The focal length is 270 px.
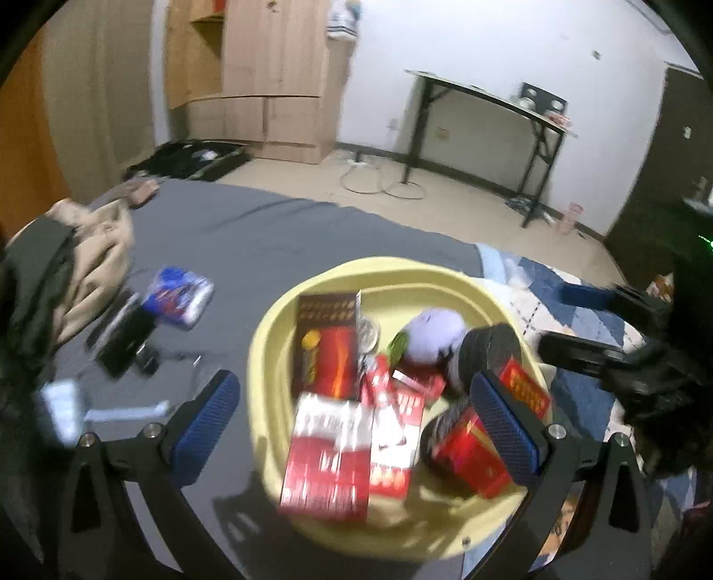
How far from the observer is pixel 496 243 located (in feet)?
4.309

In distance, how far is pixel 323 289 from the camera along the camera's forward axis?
0.851 feet

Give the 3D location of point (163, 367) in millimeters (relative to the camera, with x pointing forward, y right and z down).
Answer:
(211, -185, 70)

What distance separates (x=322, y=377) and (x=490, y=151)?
2.081 m

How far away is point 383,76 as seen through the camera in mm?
1444

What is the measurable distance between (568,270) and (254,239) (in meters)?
1.719

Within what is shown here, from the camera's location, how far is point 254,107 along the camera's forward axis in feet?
4.419

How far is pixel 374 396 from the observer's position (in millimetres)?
201

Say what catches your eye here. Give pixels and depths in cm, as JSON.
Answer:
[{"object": "tall dark box", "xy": [328, 339], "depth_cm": 20.4}, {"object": "basin", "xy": [276, 321], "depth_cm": 23.0}, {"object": "grey bed", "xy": [250, 241], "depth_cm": 32.4}, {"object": "purple ball", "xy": [435, 330], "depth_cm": 20.3}]

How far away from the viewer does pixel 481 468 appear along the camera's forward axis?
5.15 inches

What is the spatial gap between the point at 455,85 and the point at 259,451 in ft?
5.277

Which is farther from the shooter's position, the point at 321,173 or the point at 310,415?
the point at 321,173

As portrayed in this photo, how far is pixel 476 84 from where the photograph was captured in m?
1.311

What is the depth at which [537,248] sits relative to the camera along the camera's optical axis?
136.7 cm

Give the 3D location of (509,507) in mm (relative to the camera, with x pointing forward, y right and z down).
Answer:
(138, 119, 164)

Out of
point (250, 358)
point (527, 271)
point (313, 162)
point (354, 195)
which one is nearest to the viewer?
point (250, 358)

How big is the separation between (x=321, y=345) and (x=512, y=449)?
0.510 ft

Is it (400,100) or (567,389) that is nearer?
(567,389)
